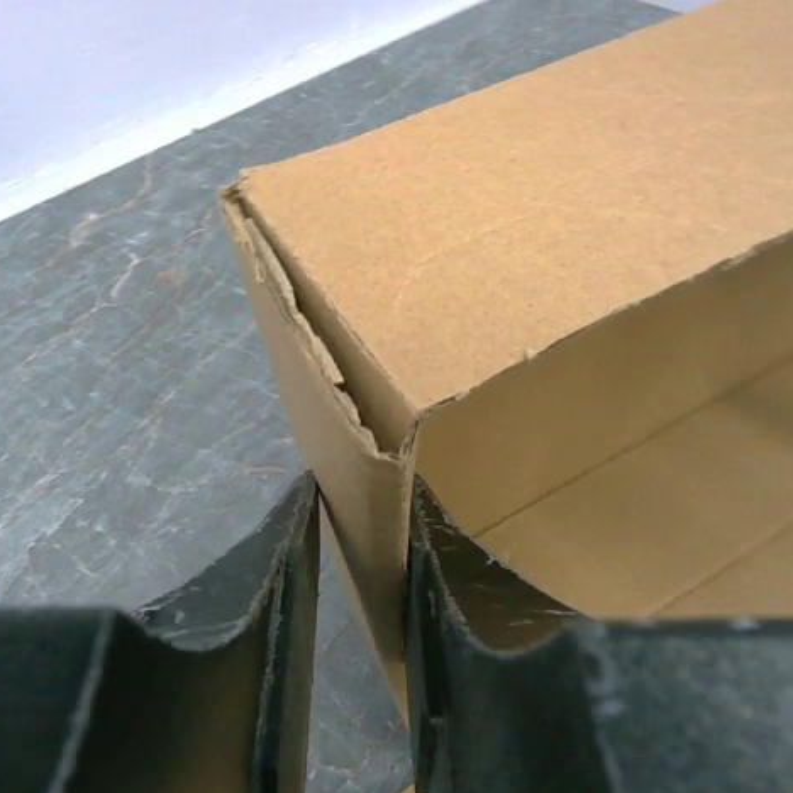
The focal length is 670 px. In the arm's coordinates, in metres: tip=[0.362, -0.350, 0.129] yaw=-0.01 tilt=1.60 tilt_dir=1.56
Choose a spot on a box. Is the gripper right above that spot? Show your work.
Box: pixel (592, 297)
Where the gripper would land: (360, 495)
Error right in the picture ≈ 0.041 m
Error up in the picture ≈ -0.011 m (measured in the arm's xy plane; from this camera angle, the point appears above the landing spot)
Picture right, in the arm's axes = (cos(yaw), sin(yaw)) = (cos(-0.01), sin(-0.01)) = (1.000, -0.010)
Picture up, in the arm's axes = (-sin(yaw), cos(yaw)) = (0.010, 1.000)
Move = error right · picture right + error up · picture up = 0.041 · (1.000, -0.010) + (-0.011) · (0.010, 1.000) = (0.041, -0.011) m
New position = tip + move = (0.362, -0.350) + (0.041, -0.011) = (0.403, -0.361) m
Length of the move = √(0.041² + (-0.011)²) = 0.042 m
Lined up (within 0.02 m)? 0.042 ≥ 0.02, so no
